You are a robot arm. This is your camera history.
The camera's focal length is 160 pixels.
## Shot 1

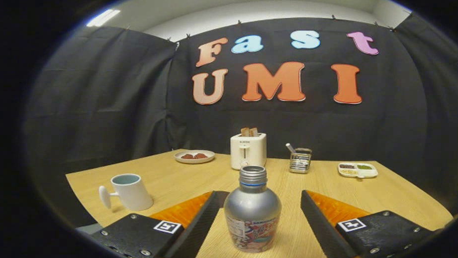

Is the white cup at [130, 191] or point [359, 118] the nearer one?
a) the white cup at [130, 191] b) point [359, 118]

a

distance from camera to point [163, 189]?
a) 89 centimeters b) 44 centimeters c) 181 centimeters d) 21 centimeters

b

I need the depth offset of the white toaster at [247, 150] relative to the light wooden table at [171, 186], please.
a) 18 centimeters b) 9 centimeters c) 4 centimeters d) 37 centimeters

a

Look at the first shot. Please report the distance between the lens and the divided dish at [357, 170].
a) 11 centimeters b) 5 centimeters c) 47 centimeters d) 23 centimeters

c

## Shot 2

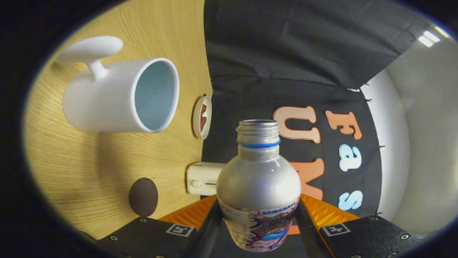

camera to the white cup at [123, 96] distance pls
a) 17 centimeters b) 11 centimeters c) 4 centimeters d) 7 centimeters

d

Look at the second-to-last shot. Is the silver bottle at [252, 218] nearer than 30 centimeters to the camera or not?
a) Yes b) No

a

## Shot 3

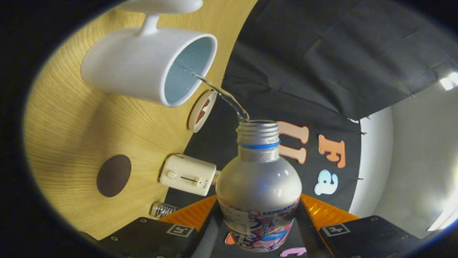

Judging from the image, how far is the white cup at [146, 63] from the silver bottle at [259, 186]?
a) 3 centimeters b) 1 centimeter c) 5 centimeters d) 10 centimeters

d

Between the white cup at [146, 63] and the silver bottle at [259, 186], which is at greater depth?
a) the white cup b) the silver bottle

b

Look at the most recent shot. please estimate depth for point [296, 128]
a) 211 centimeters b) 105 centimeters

b

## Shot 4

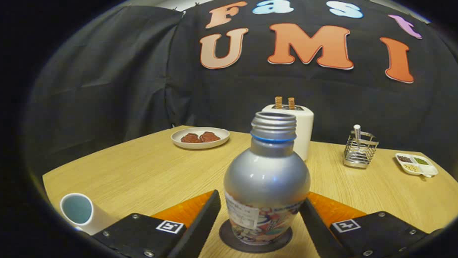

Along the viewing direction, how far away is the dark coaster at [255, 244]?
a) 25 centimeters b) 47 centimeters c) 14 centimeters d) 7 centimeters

c

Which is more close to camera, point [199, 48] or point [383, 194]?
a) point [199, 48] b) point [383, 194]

b

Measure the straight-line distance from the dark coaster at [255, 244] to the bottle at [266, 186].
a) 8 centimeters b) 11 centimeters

b

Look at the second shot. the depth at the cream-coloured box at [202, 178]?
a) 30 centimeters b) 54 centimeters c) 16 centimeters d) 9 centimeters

b

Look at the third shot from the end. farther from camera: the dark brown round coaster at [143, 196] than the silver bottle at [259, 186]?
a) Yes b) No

a

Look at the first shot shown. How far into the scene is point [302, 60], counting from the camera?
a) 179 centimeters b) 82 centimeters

b

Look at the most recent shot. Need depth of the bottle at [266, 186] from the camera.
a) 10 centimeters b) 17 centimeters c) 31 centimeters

a

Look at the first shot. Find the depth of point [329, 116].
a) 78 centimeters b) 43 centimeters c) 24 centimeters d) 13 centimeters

a

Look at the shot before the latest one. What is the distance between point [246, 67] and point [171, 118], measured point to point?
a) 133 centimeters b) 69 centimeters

b

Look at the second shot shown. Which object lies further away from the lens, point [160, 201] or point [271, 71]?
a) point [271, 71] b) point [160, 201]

a

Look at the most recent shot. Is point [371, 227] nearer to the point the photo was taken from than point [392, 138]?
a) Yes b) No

a

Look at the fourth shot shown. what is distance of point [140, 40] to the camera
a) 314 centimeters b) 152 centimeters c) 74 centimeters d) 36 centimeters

c

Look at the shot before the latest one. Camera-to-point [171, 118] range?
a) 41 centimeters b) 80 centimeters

a

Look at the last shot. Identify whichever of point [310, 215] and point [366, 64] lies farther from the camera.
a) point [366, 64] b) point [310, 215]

a

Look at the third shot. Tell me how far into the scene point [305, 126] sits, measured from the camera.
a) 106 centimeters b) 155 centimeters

a

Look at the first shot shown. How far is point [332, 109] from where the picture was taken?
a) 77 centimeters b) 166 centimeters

a

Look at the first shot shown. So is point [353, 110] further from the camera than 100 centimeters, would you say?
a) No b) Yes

a

